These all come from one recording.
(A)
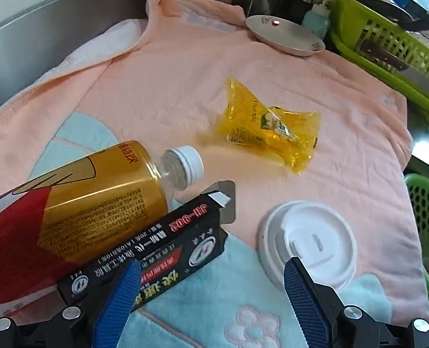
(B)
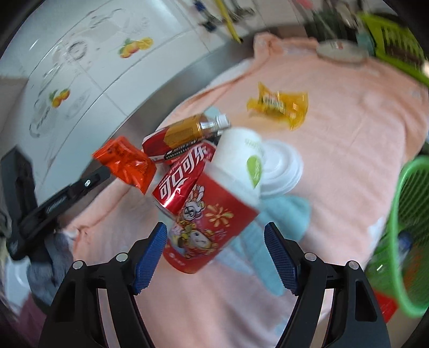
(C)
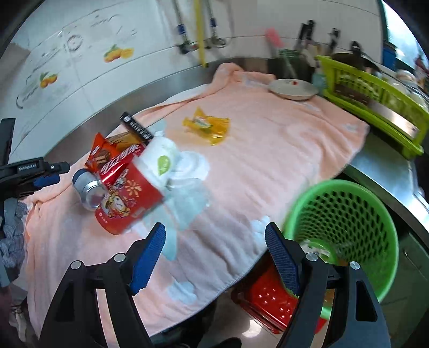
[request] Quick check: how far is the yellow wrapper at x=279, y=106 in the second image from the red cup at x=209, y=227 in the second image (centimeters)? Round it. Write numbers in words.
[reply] twenty-one centimetres
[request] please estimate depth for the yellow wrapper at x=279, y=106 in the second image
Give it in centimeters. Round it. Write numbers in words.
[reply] twenty-three centimetres
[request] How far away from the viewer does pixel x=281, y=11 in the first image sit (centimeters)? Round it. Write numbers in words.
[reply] fifty-eight centimetres
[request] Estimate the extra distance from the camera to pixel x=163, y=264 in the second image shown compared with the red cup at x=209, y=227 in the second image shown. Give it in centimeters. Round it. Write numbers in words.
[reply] seven centimetres
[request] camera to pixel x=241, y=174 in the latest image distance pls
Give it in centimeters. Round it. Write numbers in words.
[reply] twenty-eight centimetres
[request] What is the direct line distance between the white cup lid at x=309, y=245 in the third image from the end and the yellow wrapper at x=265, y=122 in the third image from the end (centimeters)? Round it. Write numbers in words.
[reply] eleven centimetres
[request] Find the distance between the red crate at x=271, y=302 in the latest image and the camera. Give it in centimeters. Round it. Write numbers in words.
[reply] thirty-five centimetres
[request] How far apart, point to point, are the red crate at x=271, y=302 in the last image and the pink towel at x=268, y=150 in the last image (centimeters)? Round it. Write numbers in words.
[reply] forty centimetres
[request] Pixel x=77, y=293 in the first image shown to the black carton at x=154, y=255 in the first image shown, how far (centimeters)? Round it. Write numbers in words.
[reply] five centimetres
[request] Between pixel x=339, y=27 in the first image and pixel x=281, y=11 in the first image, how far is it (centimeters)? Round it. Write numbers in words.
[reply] eighteen centimetres
